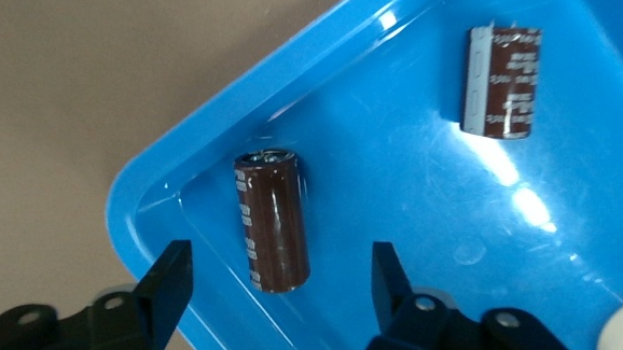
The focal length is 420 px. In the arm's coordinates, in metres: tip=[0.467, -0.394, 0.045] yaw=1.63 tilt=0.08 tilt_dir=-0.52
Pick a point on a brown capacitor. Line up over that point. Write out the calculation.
Brown capacitor: at (273, 220)
Where the gripper would land: (286, 247)
Error right in the picture ≈ -0.005 m
Error up in the picture ≈ 0.013 m
Picture right, in the arm's axes = (cos(yaw), sin(yaw)) = (cos(1.63), sin(1.63)) = (-0.059, 0.998)
Picture up, in the arm's axes = (-sin(yaw), cos(yaw)) = (-0.998, -0.059)
Move = error right · picture right + error up · picture up = -0.005 · (-0.059, 0.998) + 0.013 · (-0.998, -0.059) = (-0.013, -0.006) m
Target = tip + move = (0.467, -0.394) + (-0.013, -0.006) = (0.454, -0.400) m
Length of the move = √((-0.013)² + (-0.006)²) = 0.014 m
Lined up before the move (within 0.02 m)? 0.014 < 0.02, so yes
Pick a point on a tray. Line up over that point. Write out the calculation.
Tray: at (315, 45)
Where the gripper would land: (286, 247)
Error right in the picture ≈ 0.014 m
Error up in the picture ≈ 0.088 m
Picture right, in the arm's axes = (cos(yaw), sin(yaw)) = (cos(1.63), sin(1.63)) = (-0.059, 0.998)
Picture up, in the arm's axes = (-sin(yaw), cos(yaw)) = (-0.998, -0.059)
Move = error right · picture right + error up · picture up = 0.014 · (-0.059, 0.998) + 0.088 · (-0.998, -0.059) = (-0.089, 0.009) m
Target = tip + move = (0.467, -0.394) + (-0.089, 0.009) = (0.378, -0.385) m
Length of the move = √((-0.089)² + 0.009²) = 0.089 m
Lined up before the move (within 0.02 m)? 0.089 ≥ 0.02, so no
